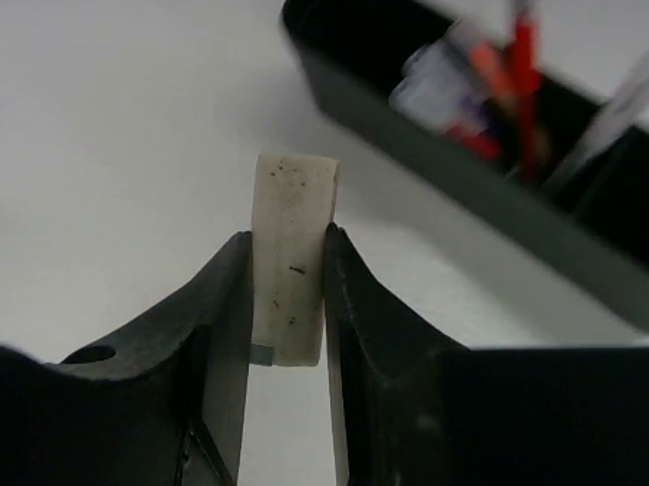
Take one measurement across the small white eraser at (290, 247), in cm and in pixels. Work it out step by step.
Actual size: about 5.6 cm
Edge pixels: (280, 366), (298, 154)
Apparent size = sqrt((298 - 280)^2 + (366 - 154)^2) = 213 px
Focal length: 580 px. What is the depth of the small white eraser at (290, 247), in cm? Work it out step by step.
Depth = focal length * actual size / apparent size = 580 * 5.6 / 213 = 15.2 cm
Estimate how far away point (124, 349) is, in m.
0.077
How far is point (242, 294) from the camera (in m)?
0.126
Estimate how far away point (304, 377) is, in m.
0.312
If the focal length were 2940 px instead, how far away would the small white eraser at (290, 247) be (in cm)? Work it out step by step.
Depth = focal length * actual size / apparent size = 2940 * 5.6 / 213 = 77.3 cm
